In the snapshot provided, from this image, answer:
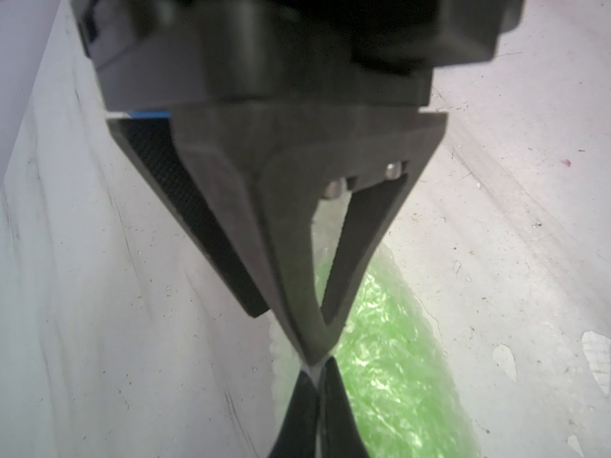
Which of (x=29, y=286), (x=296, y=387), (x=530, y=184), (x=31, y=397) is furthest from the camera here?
(x=29, y=286)

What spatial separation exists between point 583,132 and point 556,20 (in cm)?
9.3

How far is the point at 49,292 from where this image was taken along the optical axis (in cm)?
30.4

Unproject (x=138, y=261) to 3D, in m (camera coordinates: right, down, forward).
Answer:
(-0.166, 0.030, 0.271)

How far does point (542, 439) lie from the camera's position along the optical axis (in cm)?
13.5

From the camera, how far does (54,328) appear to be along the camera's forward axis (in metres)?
0.288

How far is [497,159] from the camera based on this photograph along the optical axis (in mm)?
176

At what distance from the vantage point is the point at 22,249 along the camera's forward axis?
1.119 ft

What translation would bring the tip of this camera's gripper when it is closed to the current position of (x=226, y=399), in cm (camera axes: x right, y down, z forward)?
(-6.7, 7.4, 10.9)

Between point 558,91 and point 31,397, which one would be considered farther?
point 31,397

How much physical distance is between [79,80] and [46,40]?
16.3 cm

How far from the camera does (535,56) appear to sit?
18.3 cm

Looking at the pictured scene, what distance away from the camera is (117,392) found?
24.1 cm

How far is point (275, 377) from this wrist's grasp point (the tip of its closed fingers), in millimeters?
117

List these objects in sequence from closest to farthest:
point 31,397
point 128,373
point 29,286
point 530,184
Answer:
point 530,184, point 128,373, point 31,397, point 29,286

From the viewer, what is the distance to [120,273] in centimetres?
27.5

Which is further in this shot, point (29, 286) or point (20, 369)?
point (29, 286)

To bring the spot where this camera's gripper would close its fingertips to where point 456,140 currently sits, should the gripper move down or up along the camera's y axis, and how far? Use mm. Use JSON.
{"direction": "up", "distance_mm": 113}

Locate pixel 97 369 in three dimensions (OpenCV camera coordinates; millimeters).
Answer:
(-193, 122, 255)

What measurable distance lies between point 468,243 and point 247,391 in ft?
0.628

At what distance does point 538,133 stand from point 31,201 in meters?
0.556

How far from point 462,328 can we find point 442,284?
1.09 inches

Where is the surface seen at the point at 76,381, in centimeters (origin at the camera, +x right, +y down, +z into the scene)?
(-21.4, 13.5, 26.0)

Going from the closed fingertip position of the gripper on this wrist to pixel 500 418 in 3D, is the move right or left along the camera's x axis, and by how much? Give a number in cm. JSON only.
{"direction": "right", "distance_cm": 10.7}

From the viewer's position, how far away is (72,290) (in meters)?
0.293

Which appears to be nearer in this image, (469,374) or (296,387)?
(296,387)
